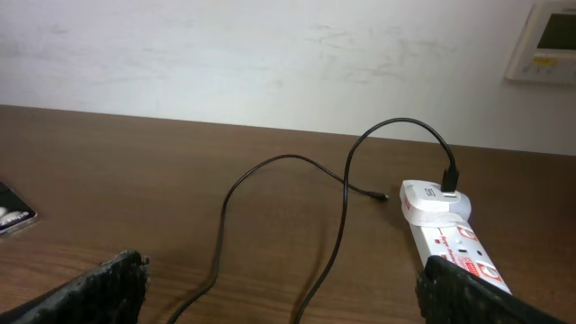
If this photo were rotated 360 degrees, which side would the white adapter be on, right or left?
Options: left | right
right

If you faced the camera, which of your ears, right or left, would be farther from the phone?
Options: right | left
left

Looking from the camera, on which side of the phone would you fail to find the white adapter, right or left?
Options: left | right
left

